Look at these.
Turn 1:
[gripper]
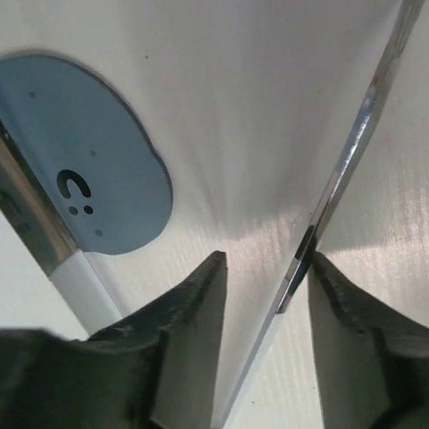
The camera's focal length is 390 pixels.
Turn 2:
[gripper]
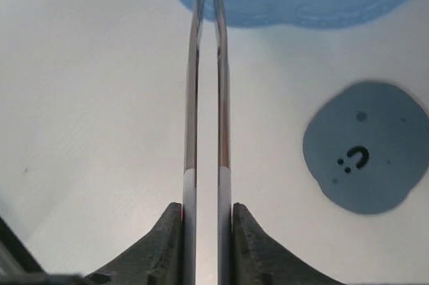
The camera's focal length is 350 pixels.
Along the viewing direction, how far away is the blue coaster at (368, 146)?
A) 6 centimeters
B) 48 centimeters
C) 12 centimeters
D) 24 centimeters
D) 24 centimeters
